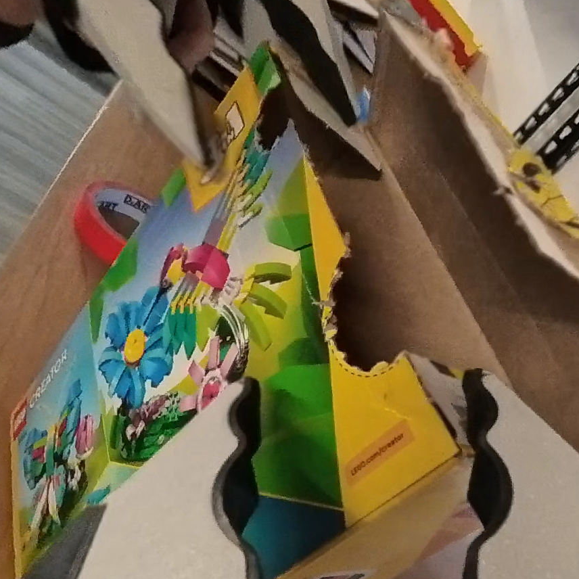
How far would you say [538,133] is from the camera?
3.415 ft

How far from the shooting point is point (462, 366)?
15.6 cm

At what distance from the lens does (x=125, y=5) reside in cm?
22.9

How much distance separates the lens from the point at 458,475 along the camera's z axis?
0.119 m

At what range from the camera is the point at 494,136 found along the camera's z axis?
0.616ft

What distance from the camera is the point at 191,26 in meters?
0.301

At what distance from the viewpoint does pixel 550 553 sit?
0.069 metres
